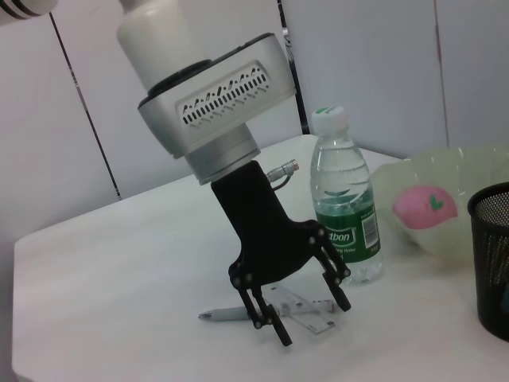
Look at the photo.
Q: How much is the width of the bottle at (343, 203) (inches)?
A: 2.3
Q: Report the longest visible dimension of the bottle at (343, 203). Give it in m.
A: 0.182
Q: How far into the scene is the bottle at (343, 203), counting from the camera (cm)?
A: 45.6
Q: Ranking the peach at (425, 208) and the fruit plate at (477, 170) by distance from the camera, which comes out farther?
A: fruit plate
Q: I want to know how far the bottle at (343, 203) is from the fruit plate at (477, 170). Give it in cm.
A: 24.2
